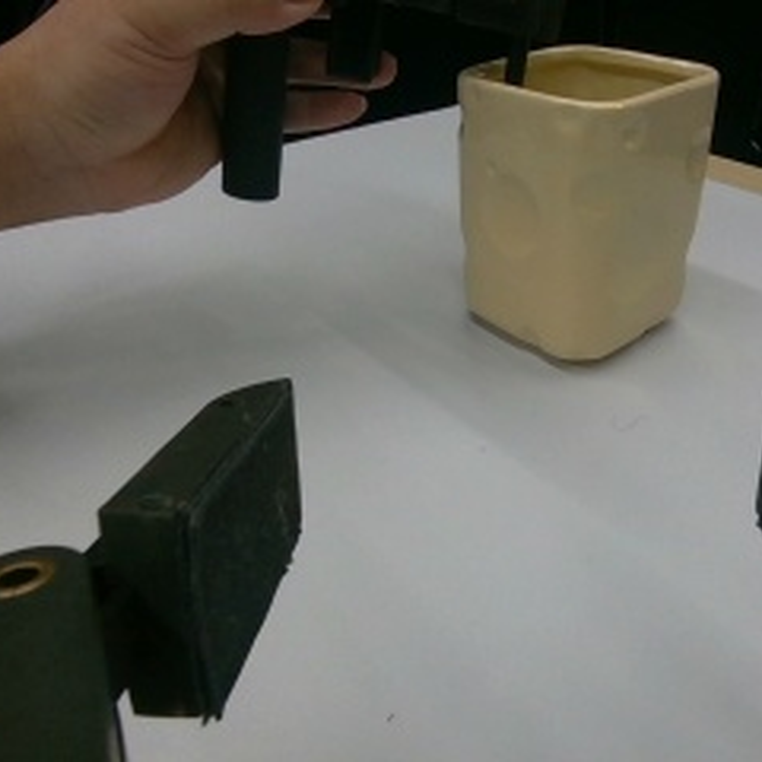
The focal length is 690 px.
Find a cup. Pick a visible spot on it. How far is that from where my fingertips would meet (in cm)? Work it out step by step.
Where the fingertips would meet: pixel (526, 420), depth: about 11.2 cm
Cup: pixel (588, 141), depth: about 23.2 cm
Ahead = object depth - fingertip depth = 23.2 - 11.2 = 12.0 cm
Right of the fingertips: about 3.1 cm
Down from the fingertips: about -8.7 cm
Straight-line distance = sqrt(ahead^2 + right^2 + down^2) = sqrt(12.0^2 + 3.1^2 + (-8.7)^2) = 15.1 cm
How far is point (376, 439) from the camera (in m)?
0.258
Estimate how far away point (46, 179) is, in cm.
24.6
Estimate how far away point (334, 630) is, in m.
0.192
